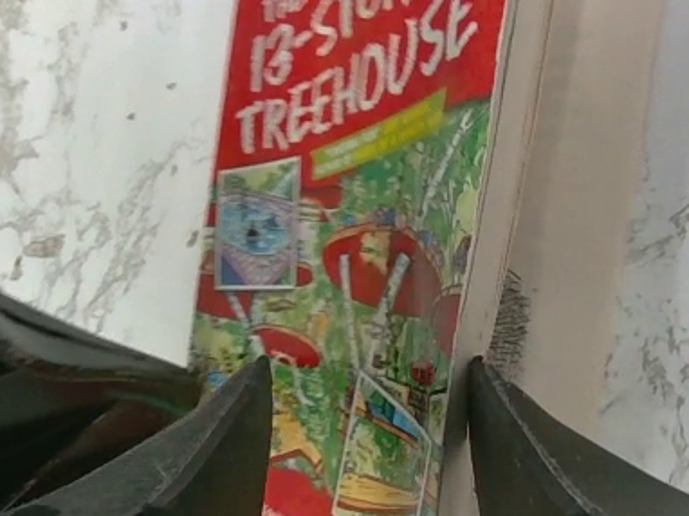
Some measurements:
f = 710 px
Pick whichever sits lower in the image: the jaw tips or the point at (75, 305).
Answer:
the jaw tips
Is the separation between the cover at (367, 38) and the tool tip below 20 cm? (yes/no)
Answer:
yes
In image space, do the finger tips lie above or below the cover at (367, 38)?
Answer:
below
